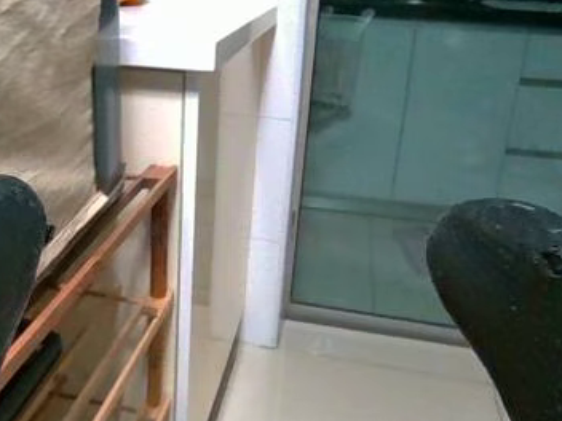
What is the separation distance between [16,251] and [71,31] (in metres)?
0.43

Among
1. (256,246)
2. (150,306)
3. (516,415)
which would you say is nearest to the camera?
(516,415)

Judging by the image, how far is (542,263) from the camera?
82mm

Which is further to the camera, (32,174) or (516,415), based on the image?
(32,174)

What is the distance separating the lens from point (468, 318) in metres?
0.10

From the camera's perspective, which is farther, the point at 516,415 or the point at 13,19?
the point at 13,19

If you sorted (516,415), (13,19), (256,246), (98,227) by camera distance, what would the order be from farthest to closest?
(256,246) > (98,227) > (13,19) > (516,415)

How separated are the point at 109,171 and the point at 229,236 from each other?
45.6 centimetres

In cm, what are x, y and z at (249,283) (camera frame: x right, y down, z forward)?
(-6.5, 14.2, 130.3)

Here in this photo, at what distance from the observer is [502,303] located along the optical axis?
0.297 ft

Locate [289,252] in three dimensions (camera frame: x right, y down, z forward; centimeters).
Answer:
(1.3, 8.3, 133.7)

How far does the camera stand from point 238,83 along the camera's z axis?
95.2 cm

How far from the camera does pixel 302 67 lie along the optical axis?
1.13m

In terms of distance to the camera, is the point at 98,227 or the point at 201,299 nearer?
the point at 98,227

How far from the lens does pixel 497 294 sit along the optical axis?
0.298ft

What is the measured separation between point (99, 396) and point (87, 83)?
382 millimetres

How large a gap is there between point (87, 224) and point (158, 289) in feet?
0.90

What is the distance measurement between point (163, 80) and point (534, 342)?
705mm

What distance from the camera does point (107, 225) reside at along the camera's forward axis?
2.139 feet

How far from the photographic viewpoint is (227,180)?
3.221 ft

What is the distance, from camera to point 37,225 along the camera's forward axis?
99mm

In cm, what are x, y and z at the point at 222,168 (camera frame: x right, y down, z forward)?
(-8.6, -6.1, 93.2)
